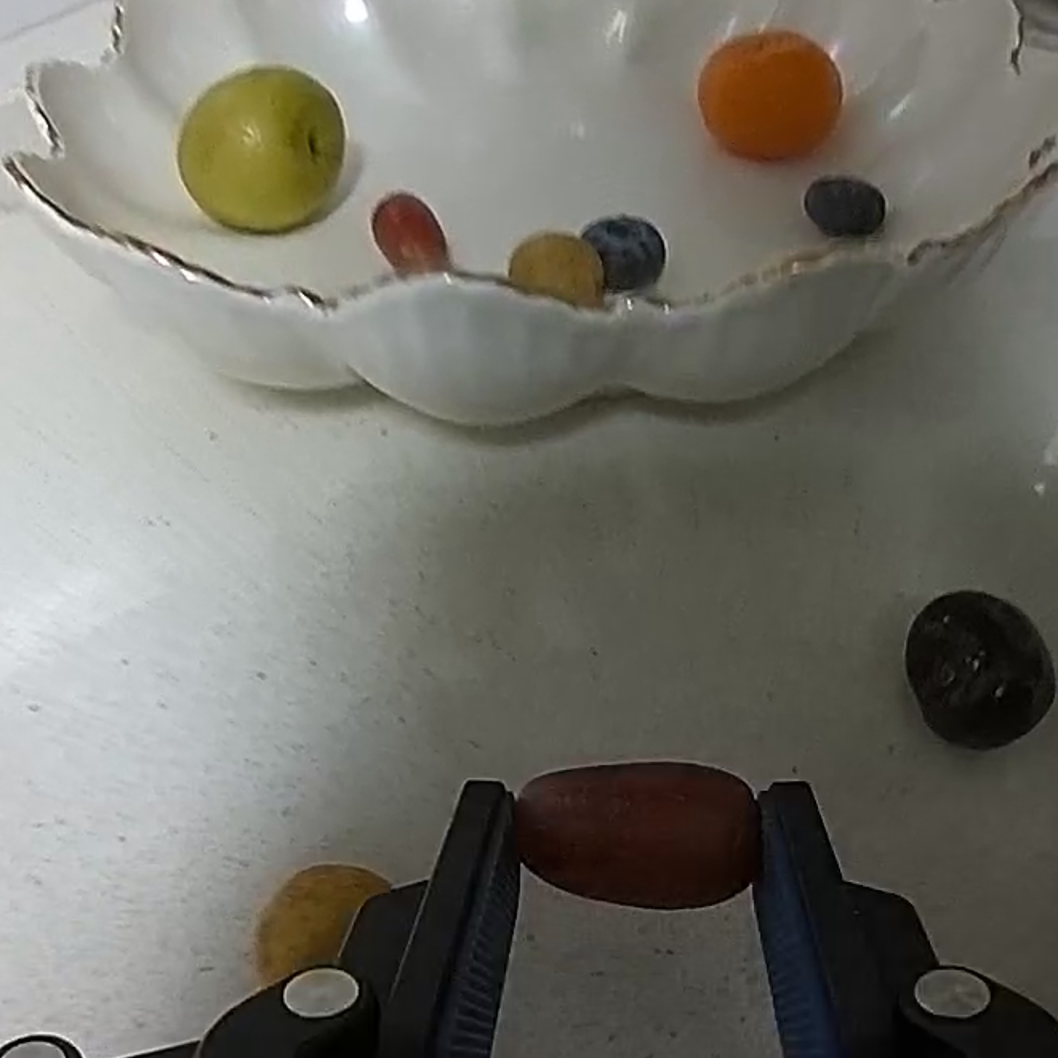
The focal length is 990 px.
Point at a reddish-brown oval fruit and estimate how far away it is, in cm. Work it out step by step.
Pixel: (613, 833)
Edges: (637, 764), (637, 906)
Size in the image = 906 − 764 = 142 px
Physical size ≈ 1.7 cm
Distance = focal length × physical size / size in the image = 990 × 1.7 / 142 = 11.9 cm
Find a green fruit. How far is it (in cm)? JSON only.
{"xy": [258, 148], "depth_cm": 23.3}
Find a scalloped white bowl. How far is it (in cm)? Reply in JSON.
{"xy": [506, 68], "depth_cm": 32.6}
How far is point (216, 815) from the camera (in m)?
0.163
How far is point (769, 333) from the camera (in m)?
0.173
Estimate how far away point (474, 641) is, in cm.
18.9
